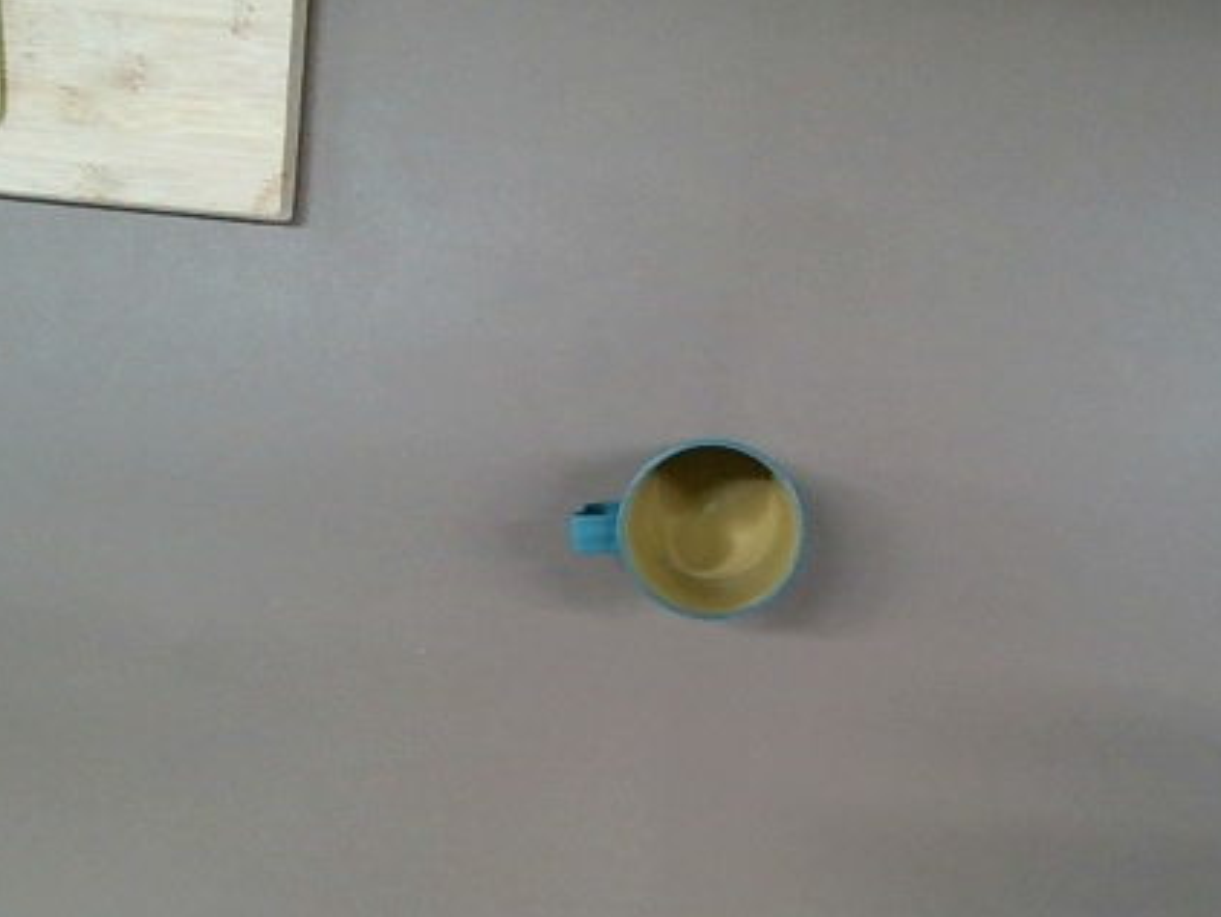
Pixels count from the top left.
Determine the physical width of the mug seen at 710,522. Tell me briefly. The width of the mug seen at 710,522 is 95 millimeters.
